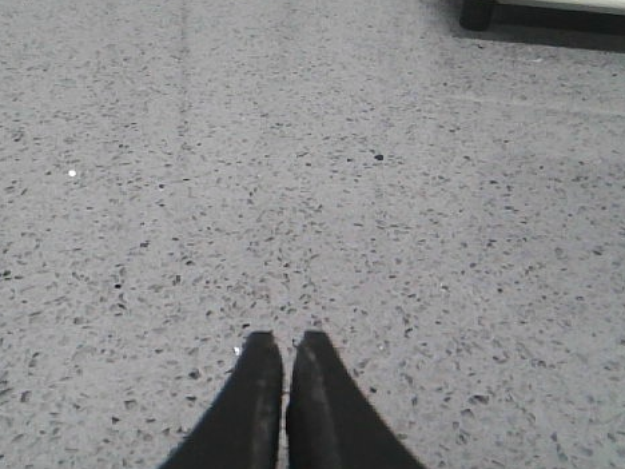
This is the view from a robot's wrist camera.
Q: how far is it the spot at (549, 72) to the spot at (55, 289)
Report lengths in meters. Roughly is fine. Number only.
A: 0.27
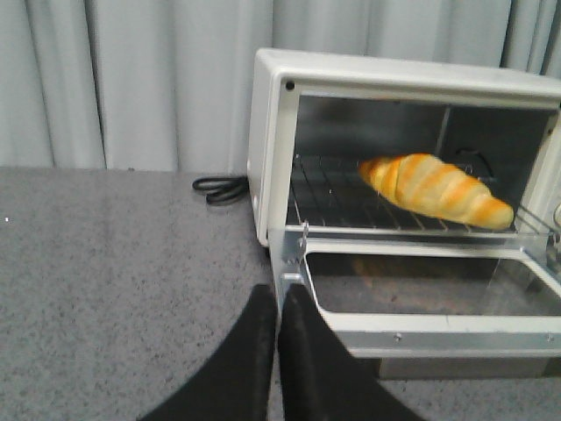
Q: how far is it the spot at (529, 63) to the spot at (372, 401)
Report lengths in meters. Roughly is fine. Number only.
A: 0.81
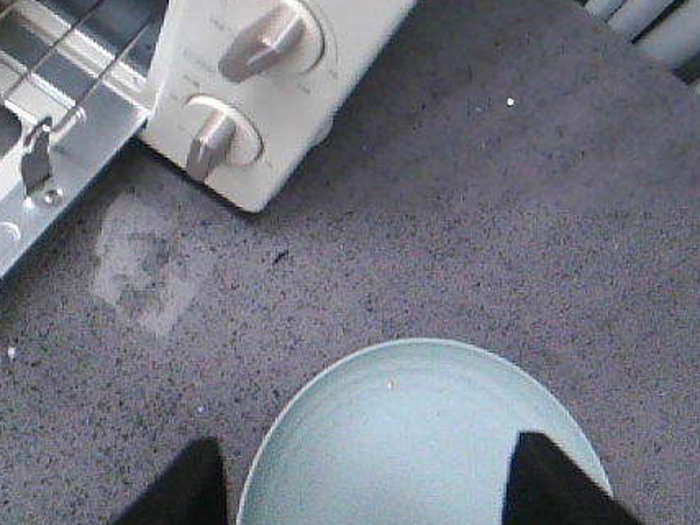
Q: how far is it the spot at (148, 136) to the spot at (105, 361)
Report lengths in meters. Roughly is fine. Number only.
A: 0.11
